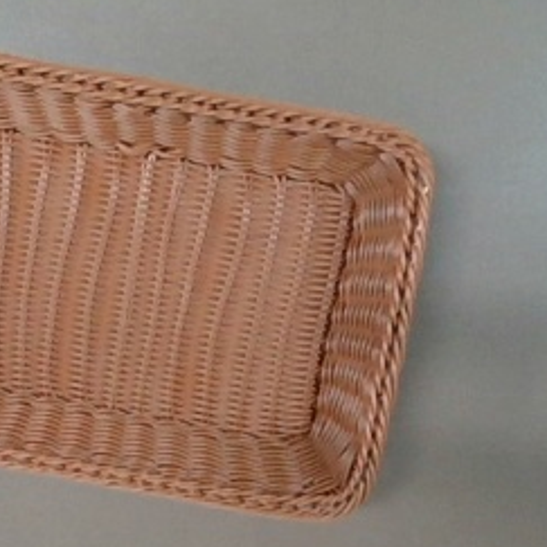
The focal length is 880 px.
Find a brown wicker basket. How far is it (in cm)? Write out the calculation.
Position in the image: (124, 88)
Edge pixels: (86, 479), (158, 83)
Apparent size = √((158 - 86)² + (479 - 83)²) = 402 px
Real size ≈ 24.4 cm
Distance = focal length · real size / apparent size = 880 · 24.4 / 402 = 53.4 cm
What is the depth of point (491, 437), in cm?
59.9
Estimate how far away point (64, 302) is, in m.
0.589
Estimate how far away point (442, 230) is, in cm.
57.7
